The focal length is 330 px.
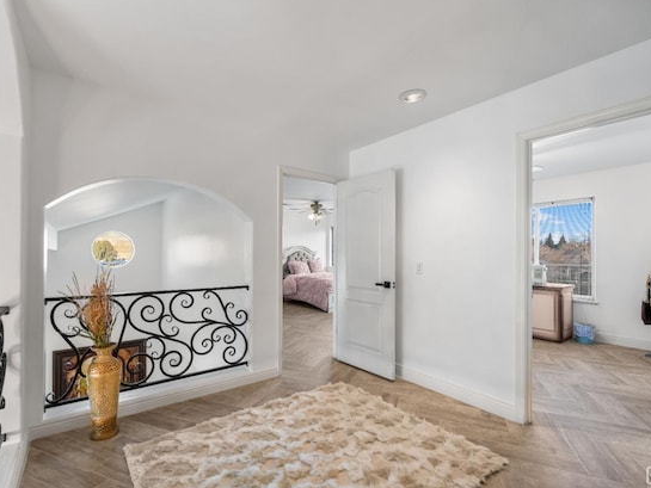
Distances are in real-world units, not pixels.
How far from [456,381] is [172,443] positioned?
229cm

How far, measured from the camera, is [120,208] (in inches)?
235

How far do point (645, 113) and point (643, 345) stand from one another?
151 inches

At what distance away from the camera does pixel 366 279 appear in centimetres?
352

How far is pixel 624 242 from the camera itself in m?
4.67

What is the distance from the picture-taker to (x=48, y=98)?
216 cm

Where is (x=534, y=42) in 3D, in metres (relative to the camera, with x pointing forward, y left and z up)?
(1.96, -1.20, 1.17)

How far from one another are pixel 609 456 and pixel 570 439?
21 cm

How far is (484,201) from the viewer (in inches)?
108

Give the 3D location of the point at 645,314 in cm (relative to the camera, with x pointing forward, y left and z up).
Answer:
(425, -397, -88)

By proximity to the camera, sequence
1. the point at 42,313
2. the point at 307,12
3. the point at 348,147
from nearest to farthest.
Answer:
the point at 307,12 → the point at 42,313 → the point at 348,147

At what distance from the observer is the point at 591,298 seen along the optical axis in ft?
16.2

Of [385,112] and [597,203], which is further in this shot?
[597,203]

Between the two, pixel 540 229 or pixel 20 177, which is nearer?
pixel 20 177

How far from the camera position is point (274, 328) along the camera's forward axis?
10.6 ft

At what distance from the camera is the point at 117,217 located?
6802 mm

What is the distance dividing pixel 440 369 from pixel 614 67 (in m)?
2.52

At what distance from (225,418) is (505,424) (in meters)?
2.08

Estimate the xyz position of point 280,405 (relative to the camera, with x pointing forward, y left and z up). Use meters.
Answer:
(2.62, 0.37, -1.31)

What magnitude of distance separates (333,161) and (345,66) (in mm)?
1621

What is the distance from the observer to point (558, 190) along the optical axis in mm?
5286

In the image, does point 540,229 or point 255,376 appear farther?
point 540,229

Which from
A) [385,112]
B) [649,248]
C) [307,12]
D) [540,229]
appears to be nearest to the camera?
[307,12]
